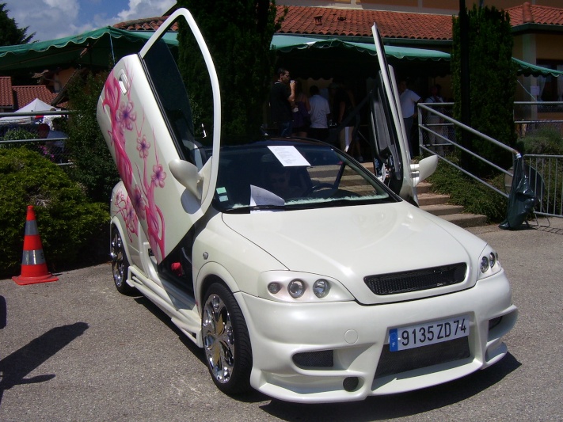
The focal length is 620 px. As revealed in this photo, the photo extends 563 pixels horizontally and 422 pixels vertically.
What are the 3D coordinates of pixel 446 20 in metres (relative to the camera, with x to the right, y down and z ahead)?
(5.18, -5.98, 19.48)

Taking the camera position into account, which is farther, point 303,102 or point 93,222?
point 303,102

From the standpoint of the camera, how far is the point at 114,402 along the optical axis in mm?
3952

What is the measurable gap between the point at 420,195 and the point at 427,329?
23.0 ft

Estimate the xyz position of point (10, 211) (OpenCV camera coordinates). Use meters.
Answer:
(-3.23, 0.01, 7.40)

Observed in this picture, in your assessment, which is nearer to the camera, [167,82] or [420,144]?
[167,82]

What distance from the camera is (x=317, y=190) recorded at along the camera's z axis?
499 cm

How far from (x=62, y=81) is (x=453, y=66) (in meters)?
23.9

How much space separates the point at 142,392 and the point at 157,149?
1.75 meters

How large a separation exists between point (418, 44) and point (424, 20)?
2.74m

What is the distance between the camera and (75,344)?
5086mm

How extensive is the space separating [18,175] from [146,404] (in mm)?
4976

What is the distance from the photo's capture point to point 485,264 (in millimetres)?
4045

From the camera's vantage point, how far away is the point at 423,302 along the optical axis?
142 inches

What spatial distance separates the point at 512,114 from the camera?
11.4 meters

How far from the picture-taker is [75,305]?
20.5 ft

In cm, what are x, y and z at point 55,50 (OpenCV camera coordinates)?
(-407, -290, 1120)

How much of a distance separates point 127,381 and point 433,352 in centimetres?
208

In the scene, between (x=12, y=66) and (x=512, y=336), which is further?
(x=12, y=66)

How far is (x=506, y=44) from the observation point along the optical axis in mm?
11302

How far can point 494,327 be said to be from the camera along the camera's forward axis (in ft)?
13.0

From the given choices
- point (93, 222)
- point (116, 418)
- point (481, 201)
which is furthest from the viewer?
point (481, 201)

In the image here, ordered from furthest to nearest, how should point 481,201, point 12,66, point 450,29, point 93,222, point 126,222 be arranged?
point 450,29 > point 12,66 > point 481,201 > point 93,222 > point 126,222
